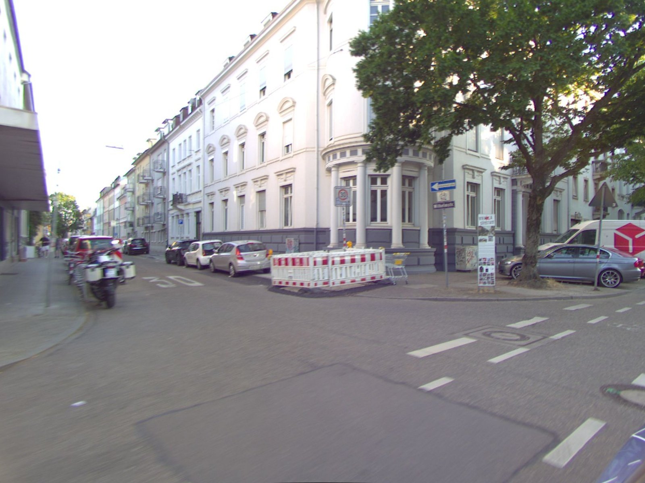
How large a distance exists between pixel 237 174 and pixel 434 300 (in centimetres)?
1902

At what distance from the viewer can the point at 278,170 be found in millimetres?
21229

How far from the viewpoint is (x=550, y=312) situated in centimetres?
848

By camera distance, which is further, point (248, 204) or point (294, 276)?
point (248, 204)

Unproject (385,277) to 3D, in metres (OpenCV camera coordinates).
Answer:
(2.08, 1.14, 13.33)

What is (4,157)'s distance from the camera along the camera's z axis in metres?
9.07

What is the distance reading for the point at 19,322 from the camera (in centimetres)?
726

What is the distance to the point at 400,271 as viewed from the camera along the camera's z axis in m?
16.1

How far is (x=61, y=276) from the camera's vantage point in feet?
52.0

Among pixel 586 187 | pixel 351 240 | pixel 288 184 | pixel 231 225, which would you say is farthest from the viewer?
pixel 586 187

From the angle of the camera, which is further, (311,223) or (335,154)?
(311,223)

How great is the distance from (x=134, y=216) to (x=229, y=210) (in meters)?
38.5

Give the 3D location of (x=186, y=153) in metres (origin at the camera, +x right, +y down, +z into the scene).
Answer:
(-12.54, -7.83, 36.72)

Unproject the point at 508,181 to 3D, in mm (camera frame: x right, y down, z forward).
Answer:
(10197, -3174, 21893)

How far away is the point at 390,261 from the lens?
1611 centimetres

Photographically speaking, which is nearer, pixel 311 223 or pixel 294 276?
pixel 294 276

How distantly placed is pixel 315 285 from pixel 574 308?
6.61 meters

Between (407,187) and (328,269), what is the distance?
6.58 m

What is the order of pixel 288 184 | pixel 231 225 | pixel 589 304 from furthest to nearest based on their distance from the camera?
pixel 231 225
pixel 288 184
pixel 589 304

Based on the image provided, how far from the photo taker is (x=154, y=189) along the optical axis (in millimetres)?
48064

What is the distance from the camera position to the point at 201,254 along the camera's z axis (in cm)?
2124

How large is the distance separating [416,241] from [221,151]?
1789 cm

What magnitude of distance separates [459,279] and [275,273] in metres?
6.50
